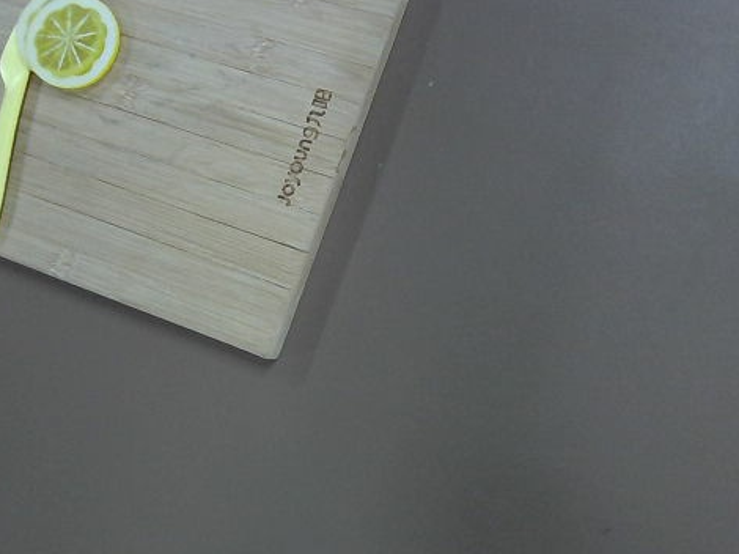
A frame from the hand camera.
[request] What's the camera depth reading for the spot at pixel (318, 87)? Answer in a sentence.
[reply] Relative to the camera, the spot at pixel (318, 87) sits at a depth of 0.420 meters.
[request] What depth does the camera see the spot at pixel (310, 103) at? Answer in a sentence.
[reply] The range from the camera to the spot at pixel (310, 103) is 0.420 meters.
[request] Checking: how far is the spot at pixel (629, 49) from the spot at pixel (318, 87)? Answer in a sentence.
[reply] A straight line from the spot at pixel (629, 49) to the spot at pixel (318, 87) would be 0.174 meters long.
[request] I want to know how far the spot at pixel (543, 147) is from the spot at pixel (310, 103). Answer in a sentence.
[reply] The spot at pixel (310, 103) lies at a distance from the spot at pixel (543, 147) of about 0.134 meters.
